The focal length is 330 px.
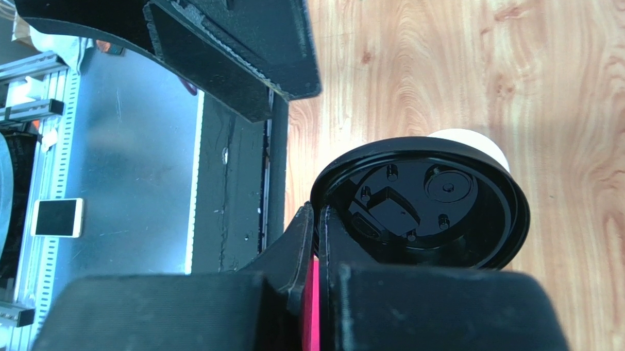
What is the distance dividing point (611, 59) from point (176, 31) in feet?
1.346

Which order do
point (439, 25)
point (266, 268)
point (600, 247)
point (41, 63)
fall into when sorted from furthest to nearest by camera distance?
1. point (41, 63)
2. point (439, 25)
3. point (600, 247)
4. point (266, 268)

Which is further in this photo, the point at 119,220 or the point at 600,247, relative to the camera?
the point at 119,220

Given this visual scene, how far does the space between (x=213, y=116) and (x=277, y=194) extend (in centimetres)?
17.3

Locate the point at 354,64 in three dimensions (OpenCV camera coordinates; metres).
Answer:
(0.057, -0.151, 0.450)

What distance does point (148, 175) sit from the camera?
57.3 cm

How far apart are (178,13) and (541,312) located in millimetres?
107

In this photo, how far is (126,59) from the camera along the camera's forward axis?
64.4 centimetres

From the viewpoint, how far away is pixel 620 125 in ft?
1.055

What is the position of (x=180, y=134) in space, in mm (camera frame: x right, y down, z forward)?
(-220, -68, 556)

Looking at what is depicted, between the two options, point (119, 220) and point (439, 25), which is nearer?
point (439, 25)

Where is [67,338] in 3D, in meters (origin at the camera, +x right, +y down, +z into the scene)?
(-0.023, 0.015, 0.031)

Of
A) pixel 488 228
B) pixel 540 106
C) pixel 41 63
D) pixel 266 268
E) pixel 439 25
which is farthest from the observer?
pixel 41 63

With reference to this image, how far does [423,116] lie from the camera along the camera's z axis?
0.402 meters

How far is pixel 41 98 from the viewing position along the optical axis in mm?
736

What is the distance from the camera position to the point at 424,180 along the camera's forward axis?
0.137 meters

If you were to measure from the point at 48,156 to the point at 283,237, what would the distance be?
815 millimetres

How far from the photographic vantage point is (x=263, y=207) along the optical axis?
477 millimetres

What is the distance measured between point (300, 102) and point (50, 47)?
0.611m

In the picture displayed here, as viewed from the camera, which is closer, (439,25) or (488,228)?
(488,228)

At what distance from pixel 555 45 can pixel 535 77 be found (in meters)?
0.040

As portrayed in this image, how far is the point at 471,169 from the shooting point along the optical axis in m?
0.121

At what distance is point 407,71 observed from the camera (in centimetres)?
41.8
